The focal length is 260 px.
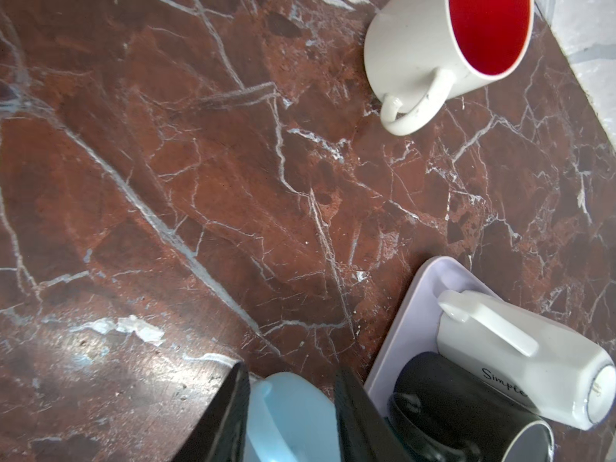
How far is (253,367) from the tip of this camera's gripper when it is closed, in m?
0.136

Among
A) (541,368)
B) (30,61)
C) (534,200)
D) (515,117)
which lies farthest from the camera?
(534,200)

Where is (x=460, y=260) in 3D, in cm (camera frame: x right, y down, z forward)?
(17.3, 3.1, 30.9)

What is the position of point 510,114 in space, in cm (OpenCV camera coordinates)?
(23.6, -12.7, 32.0)

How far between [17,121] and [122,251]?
0.087 meters

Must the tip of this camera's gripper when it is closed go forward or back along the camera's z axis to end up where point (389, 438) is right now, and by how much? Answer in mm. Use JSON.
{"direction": "back", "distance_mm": 31}

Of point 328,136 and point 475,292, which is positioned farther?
point 475,292

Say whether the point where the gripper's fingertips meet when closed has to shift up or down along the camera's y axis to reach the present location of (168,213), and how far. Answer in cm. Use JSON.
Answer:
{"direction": "up", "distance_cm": 6.2}

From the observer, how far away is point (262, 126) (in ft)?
0.640

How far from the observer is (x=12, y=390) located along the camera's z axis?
146mm

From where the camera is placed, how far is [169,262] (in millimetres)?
176

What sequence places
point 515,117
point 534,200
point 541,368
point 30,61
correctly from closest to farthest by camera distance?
point 30,61 < point 541,368 < point 515,117 < point 534,200

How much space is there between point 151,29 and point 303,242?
6.80 inches

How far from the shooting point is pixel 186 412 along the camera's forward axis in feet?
0.630

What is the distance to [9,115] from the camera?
0.437ft

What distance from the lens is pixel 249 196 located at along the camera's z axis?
19.6 cm

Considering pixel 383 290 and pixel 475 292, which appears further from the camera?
pixel 475 292

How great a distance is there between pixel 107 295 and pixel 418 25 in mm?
260

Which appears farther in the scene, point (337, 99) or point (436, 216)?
point (436, 216)

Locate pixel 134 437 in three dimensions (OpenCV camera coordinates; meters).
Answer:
(-0.125, 0.139, 0.178)

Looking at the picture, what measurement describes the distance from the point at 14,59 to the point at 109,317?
0.488 feet

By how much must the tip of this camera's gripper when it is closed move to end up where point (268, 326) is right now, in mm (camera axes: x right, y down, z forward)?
(-27, 23, 120)

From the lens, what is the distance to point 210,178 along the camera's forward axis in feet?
0.600

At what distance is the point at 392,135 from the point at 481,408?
232 millimetres

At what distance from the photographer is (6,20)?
12.9 centimetres

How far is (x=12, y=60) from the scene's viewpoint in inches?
5.18

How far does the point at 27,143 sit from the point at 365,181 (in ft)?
0.777
